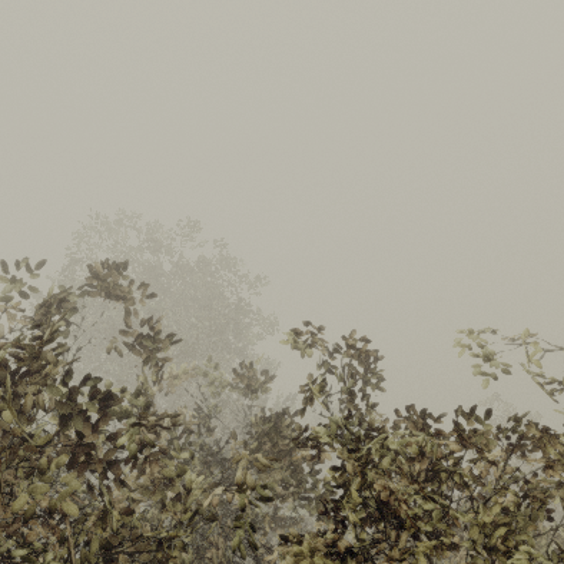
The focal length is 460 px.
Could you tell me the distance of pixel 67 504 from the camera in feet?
10.8

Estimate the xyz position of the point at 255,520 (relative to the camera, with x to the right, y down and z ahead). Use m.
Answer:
(-0.45, 3.95, 7.19)

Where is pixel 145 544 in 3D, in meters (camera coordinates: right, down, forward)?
(-1.22, 2.35, 3.85)

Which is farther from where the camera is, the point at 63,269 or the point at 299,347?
the point at 63,269

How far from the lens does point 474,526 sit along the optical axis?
3.60 m

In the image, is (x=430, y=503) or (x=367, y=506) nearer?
(x=430, y=503)

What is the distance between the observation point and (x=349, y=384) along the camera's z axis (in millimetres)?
4303

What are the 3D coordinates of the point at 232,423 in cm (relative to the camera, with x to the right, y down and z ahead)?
(-225, 642, 1994)

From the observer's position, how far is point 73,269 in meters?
16.6

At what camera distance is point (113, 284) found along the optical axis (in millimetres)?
5466

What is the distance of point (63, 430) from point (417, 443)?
2.66 meters

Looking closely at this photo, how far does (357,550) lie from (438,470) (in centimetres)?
115

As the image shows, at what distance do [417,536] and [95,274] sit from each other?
14.4ft

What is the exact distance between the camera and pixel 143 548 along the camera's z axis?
12.5 feet

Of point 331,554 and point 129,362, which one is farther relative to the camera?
point 129,362

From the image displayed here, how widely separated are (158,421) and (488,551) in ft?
9.80

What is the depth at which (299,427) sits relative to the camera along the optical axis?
375 cm

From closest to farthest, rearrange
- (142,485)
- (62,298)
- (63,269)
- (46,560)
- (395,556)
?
1. (46,560)
2. (395,556)
3. (142,485)
4. (62,298)
5. (63,269)

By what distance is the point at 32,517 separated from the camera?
3.08 metres

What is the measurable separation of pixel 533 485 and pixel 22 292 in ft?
17.8

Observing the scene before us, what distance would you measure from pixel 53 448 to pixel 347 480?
252 centimetres

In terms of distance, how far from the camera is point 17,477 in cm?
394

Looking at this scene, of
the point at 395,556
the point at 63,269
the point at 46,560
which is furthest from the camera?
the point at 63,269
